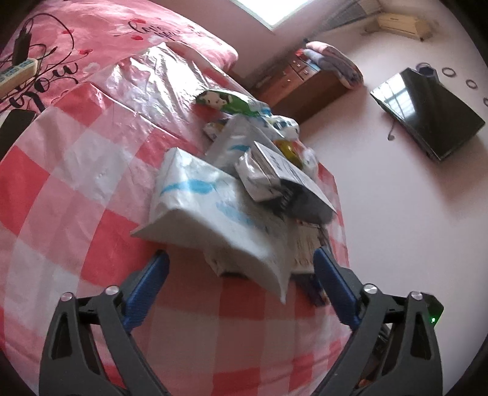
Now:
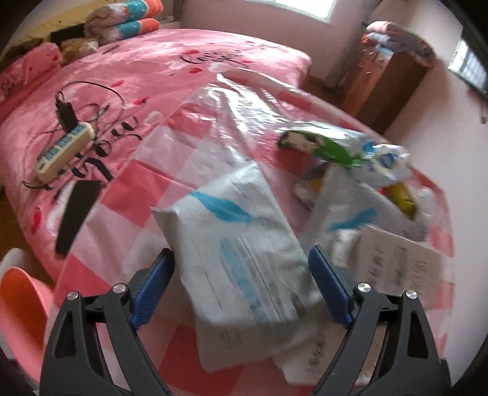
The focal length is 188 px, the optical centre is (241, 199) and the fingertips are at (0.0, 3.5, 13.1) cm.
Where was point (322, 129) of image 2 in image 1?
[233, 92]
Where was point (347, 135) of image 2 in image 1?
[251, 99]
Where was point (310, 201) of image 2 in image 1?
[214, 135]
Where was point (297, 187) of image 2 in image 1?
[206, 126]
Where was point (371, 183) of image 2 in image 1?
[264, 134]
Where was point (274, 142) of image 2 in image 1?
[194, 98]
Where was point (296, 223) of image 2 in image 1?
[201, 149]
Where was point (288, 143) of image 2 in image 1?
[204, 100]
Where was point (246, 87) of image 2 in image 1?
[181, 57]
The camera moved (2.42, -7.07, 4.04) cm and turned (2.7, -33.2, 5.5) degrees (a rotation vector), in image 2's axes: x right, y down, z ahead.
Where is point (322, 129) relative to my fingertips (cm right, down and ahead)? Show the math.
Same point in image 1: (233, 92)
Lens distortion: too large to triangulate
Depth by eye ≈ 16.7 cm
Right of the camera ≈ 8.2 cm
Down from the camera ≈ -7.1 cm
From the fingertips = (right, down, depth) - fingertips = (8.2, -7.1, 16.7) - (0.0, 3.5, 13.1) = (8.2, -10.6, 3.6) cm
Would closing now pinch that exact spot? no
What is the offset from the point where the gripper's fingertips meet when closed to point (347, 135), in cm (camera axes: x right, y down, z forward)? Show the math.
Same point in image 1: (251, 99)
Lens distortion: too large to triangulate
Depth by eye ≈ 15.4 cm
Right of the camera ≈ 10.4 cm
Down from the camera ≈ -6.2 cm
From the fingertips = (right, down, depth) - fingertips = (10.4, -6.2, 15.4) - (0.0, 3.5, 13.1) = (10.4, -9.7, 2.3) cm
Would closing now pinch that exact spot? no
